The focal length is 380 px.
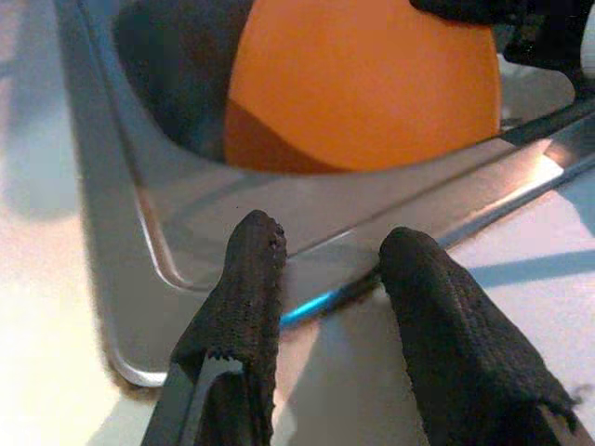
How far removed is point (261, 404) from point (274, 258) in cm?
3.4

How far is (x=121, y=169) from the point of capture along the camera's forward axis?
0.473ft

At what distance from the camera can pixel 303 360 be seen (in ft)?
0.332

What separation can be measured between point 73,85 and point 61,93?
0.040 metres

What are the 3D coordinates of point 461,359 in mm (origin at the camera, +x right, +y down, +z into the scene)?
(27, 23, 62)

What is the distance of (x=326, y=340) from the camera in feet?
0.340

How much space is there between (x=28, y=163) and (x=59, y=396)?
4.97 inches

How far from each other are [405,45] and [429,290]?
0.557ft

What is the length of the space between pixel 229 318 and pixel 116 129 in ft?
0.431

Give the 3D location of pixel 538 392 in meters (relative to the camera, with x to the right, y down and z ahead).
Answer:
(0.034, 0.025, 0.054)

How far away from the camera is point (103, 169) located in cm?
14.6

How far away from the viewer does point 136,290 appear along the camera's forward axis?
0.108m

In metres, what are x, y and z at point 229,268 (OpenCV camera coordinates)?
(-0.015, 0.009, 0.076)

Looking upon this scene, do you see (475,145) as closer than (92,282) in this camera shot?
No

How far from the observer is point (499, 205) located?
0.406ft

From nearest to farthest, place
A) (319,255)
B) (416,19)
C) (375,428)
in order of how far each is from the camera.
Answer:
1. (375,428)
2. (319,255)
3. (416,19)

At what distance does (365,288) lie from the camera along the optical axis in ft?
0.351

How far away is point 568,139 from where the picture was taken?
0.492 ft

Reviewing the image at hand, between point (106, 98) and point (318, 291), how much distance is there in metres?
0.146

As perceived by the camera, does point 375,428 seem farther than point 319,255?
No

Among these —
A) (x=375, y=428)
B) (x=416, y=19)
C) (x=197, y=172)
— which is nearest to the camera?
(x=375, y=428)

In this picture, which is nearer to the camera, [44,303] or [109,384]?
[109,384]

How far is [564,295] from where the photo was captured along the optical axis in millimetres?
109
